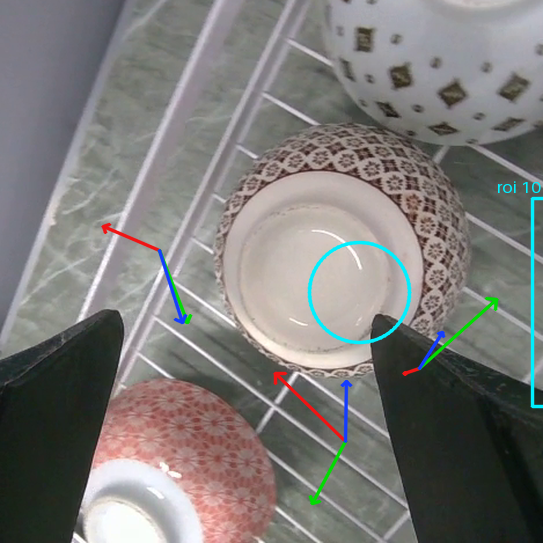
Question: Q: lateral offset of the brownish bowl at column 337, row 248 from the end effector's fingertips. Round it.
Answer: Right: 0.03 metres.

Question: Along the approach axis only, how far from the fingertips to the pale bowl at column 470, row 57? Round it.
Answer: ~0.07 metres.

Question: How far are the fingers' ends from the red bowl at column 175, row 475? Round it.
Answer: ~0.11 metres.

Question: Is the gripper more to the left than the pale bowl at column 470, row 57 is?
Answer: Yep.

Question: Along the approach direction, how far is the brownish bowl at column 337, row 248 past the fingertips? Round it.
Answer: ~0.03 metres.

